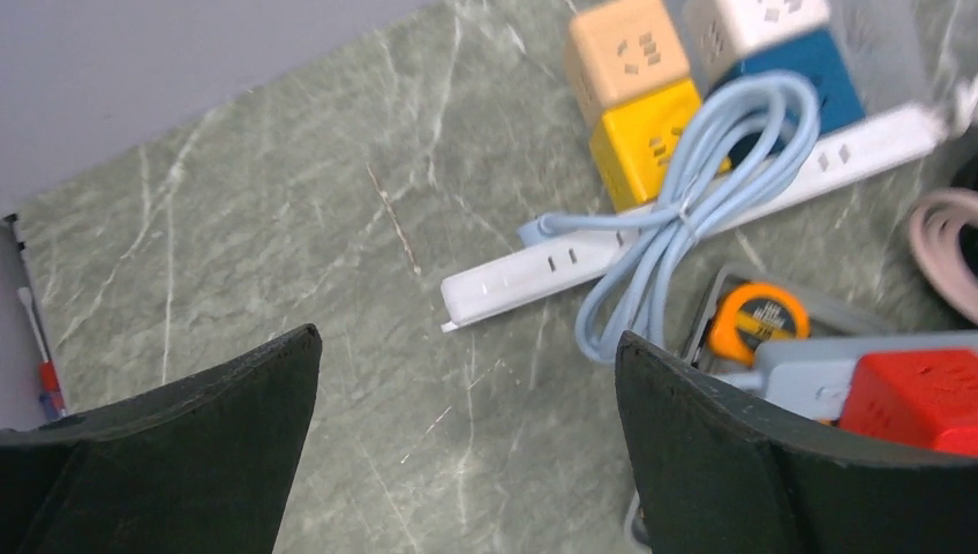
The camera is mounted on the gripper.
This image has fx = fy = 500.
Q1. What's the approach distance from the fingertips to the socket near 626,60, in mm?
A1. 197 millimetres.

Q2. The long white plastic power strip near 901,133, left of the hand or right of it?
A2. Right.

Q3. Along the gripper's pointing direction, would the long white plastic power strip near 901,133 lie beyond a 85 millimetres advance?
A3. Yes.

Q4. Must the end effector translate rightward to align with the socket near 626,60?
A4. Yes.

